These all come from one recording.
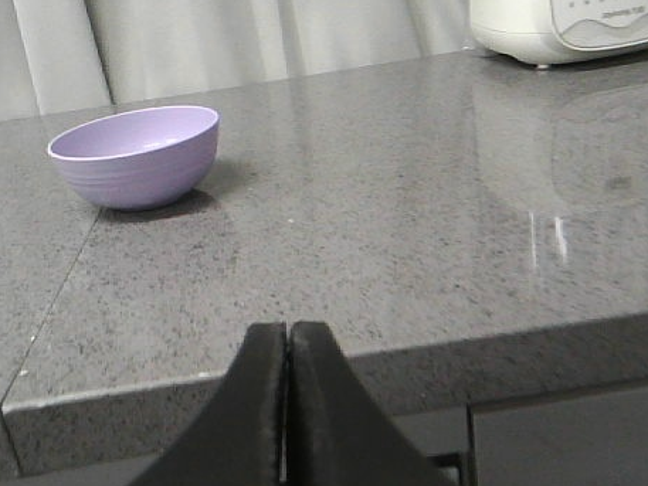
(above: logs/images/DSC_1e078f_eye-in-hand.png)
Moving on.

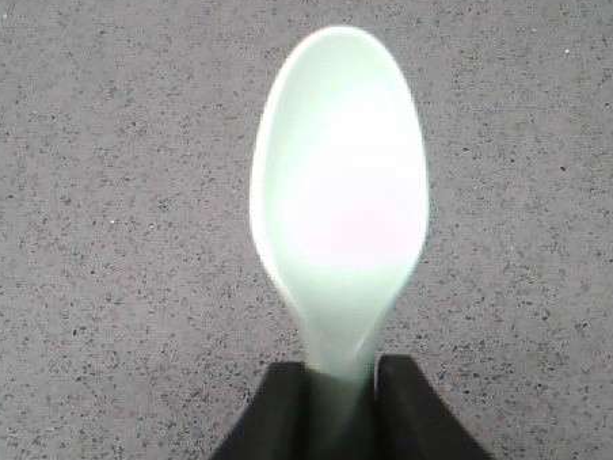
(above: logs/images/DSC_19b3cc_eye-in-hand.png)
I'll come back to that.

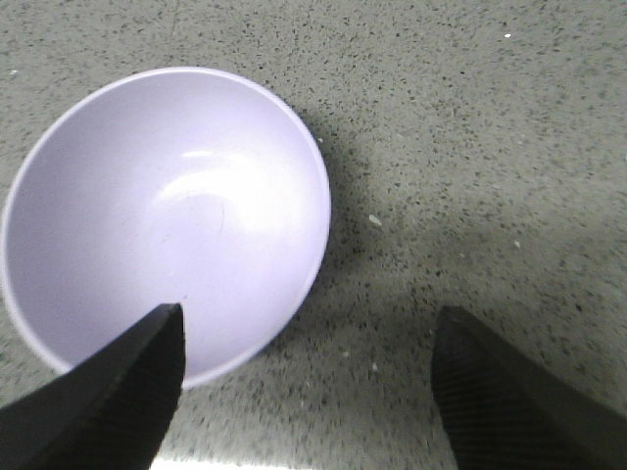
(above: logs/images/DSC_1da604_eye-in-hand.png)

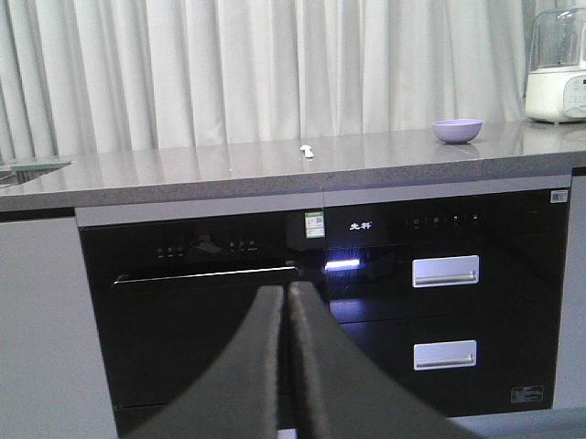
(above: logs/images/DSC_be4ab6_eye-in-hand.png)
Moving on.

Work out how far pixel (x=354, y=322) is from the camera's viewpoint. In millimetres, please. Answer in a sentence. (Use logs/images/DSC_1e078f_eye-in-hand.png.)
The picture puts pixel (x=354, y=322) at a depth of 364 mm.
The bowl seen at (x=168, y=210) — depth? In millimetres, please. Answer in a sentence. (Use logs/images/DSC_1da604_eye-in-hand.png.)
Seen from the camera, the bowl seen at (x=168, y=210) lies at a depth of 245 mm.
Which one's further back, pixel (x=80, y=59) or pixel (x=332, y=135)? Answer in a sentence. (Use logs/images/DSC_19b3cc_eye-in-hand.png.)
Of pixel (x=80, y=59) and pixel (x=332, y=135), the camera is farther from pixel (x=80, y=59).
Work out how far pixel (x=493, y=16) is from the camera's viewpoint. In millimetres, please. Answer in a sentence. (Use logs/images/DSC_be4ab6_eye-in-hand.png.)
The camera is separated from pixel (x=493, y=16) by 1575 mm.
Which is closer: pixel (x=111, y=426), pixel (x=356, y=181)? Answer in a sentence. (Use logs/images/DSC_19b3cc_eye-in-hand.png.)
Between pixel (x=111, y=426) and pixel (x=356, y=181), the one closer to the camera is pixel (x=356, y=181).
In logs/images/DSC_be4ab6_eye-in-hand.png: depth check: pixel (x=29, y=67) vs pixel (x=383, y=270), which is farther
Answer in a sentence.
Of pixel (x=29, y=67) and pixel (x=383, y=270), the one farther from the camera is pixel (x=29, y=67).
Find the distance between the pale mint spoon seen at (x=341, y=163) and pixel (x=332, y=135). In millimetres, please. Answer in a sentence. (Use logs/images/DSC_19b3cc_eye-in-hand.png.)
The distance of the pale mint spoon seen at (x=341, y=163) from pixel (x=332, y=135) is about 5 mm.
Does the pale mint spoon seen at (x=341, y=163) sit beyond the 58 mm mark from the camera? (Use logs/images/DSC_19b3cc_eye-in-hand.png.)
Yes.
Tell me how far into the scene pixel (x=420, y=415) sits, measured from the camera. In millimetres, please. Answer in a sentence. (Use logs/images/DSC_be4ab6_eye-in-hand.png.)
The estimated depth of pixel (x=420, y=415) from the camera is 64 mm.
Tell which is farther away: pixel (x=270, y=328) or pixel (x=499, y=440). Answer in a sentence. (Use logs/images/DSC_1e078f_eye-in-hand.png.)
Looking at pixel (x=270, y=328) and pixel (x=499, y=440), the one further back is pixel (x=499, y=440).
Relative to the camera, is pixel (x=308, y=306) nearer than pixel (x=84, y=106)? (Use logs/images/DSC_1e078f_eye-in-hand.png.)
Yes.
